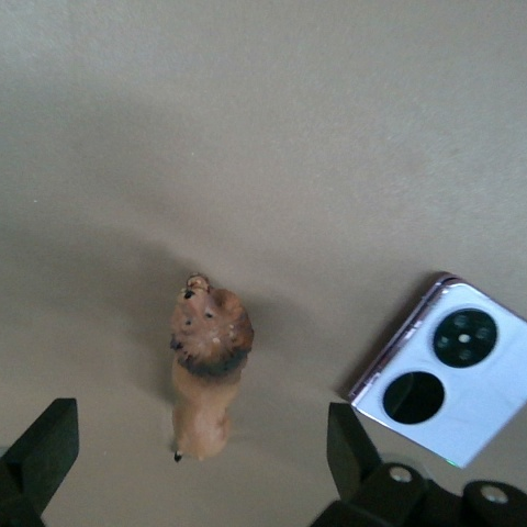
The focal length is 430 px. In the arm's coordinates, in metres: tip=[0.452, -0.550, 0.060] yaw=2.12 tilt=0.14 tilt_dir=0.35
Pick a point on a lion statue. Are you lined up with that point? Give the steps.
Lion statue: pixel (206, 374)
Going straight down, the gripper lands at: (206, 412)
Offset right in the image ≈ 0.002 m
Offset up in the image ≈ 0.025 m
Image right, in the arm's axes = (cos(yaw), sin(yaw)) = (cos(2.12), sin(2.12)) = (-0.522, 0.853)
Image up, in the arm's axes = (-sin(yaw), cos(yaw)) = (-0.853, -0.522)
Move = offset right × image right + offset up × image up = 0.002 × (-0.522, 0.853) + 0.025 × (-0.853, -0.522) = (-0.022, -0.011) m
New position = tip + move = (0.452, -0.550) + (-0.022, -0.011) = (0.430, -0.561) m
Distance to move = √((-0.022)² + (-0.011)²) = 0.025 m
Lined up (within 0.02 m)? 0.025 ≥ 0.02, so no
